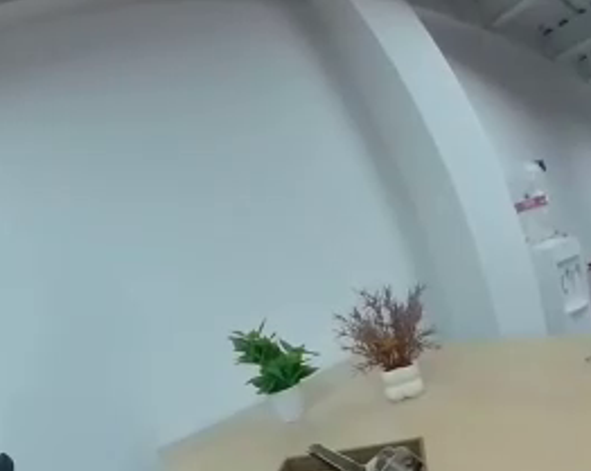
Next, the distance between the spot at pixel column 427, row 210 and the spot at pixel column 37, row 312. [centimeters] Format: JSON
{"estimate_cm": 167.8}
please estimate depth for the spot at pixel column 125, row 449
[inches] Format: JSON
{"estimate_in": 32.7}
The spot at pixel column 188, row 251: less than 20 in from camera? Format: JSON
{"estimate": false}
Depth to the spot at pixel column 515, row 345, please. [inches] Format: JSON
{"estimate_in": 33.9}
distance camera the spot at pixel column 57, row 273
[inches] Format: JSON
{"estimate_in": 36.3}
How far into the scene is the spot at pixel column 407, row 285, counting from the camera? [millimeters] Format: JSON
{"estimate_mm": 1603}
